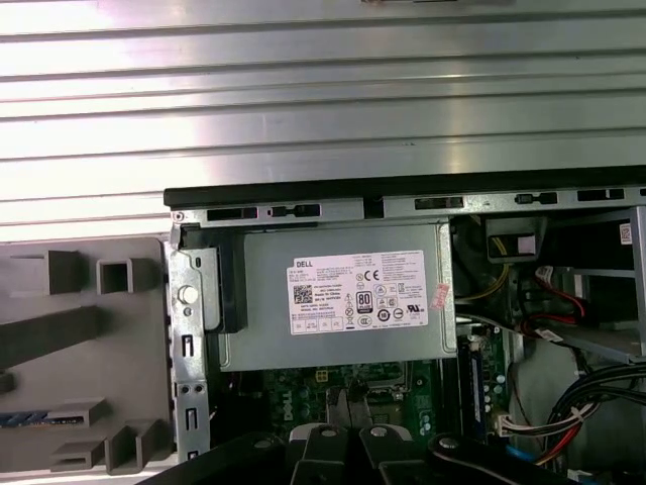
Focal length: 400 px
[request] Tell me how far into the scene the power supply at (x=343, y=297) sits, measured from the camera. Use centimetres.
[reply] Roughly 22.4 centimetres
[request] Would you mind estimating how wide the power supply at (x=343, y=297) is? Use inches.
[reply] Roughly 3.0 inches
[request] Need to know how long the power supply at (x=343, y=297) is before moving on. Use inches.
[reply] Roughly 4.4 inches
